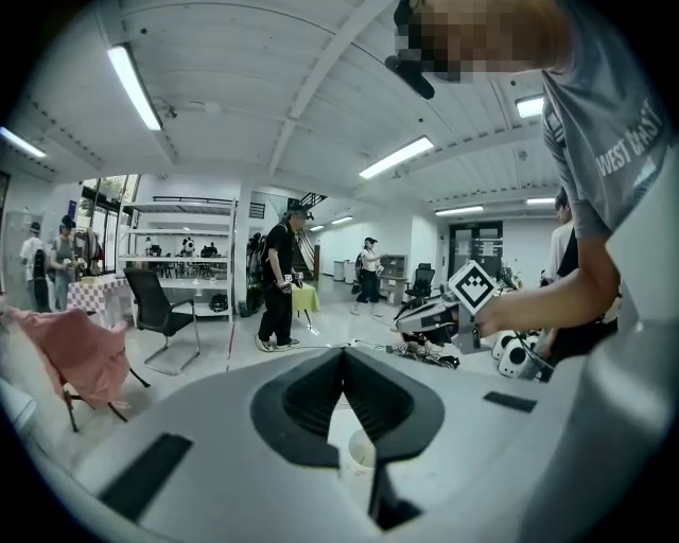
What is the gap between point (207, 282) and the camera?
2070 mm

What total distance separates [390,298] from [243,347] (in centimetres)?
318.7

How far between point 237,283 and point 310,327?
152.7 centimetres

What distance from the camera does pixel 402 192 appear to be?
11.143 feet

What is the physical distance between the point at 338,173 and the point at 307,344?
300.4cm

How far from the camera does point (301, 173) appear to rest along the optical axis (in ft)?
9.395

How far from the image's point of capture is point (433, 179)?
2.627 m

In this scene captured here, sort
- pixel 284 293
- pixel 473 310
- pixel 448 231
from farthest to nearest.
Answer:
pixel 448 231 > pixel 284 293 > pixel 473 310

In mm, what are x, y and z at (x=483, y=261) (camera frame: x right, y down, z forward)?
(4087, -220, 3702)

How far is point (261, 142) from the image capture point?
187.9 cm

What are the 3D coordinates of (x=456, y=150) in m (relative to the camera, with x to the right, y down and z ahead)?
(1.578, -1.625, 1.591)

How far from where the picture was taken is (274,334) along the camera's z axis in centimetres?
195.9

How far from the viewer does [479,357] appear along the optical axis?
1.428 metres

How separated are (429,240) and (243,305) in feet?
14.943

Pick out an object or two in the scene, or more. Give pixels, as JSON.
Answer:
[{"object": "cup", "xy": [355, 453]}]

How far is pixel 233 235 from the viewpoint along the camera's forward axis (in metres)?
2.538

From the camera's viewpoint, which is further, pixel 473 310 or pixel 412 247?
pixel 412 247

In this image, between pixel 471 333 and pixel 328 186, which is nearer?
pixel 471 333
